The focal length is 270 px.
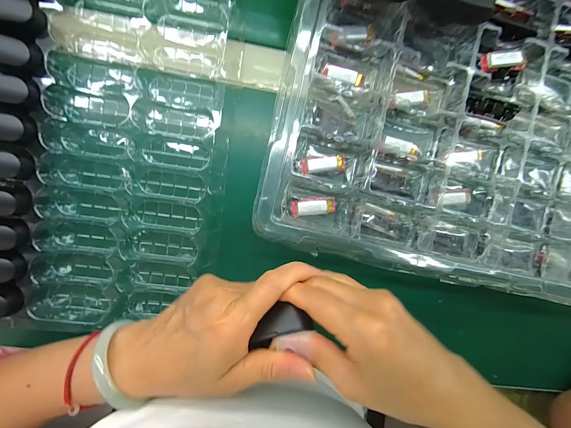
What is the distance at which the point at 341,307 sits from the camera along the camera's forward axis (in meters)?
0.16

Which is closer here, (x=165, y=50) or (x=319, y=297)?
(x=319, y=297)

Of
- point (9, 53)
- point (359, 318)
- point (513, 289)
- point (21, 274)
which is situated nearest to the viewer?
point (359, 318)

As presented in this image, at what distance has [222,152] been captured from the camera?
0.28m

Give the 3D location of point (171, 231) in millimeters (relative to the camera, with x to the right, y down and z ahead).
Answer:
(-118, 19, 280)

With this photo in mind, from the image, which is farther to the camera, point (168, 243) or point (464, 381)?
point (168, 243)

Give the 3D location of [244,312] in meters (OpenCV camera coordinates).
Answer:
(-0.026, 0.062, 0.170)

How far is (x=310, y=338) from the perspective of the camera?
17.7 centimetres

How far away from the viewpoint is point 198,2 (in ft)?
0.88

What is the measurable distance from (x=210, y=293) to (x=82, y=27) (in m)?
0.28

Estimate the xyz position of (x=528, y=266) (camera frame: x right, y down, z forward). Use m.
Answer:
(0.257, 0.056, 0.285)

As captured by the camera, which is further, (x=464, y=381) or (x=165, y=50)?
(x=165, y=50)

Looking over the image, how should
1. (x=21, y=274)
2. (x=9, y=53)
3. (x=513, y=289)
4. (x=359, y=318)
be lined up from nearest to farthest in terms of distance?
(x=359, y=318) < (x=9, y=53) < (x=21, y=274) < (x=513, y=289)

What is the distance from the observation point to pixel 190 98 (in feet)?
0.88

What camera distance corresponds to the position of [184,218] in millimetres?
279

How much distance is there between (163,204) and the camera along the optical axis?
0.907 feet

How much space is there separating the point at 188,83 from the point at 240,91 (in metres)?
0.05

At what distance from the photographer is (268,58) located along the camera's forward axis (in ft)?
0.92

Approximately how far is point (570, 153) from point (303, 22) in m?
0.30

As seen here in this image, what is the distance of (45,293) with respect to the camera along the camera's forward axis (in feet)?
0.88

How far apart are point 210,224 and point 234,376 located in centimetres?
15.0

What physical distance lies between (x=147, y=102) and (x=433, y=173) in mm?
293

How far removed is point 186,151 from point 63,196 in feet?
0.42
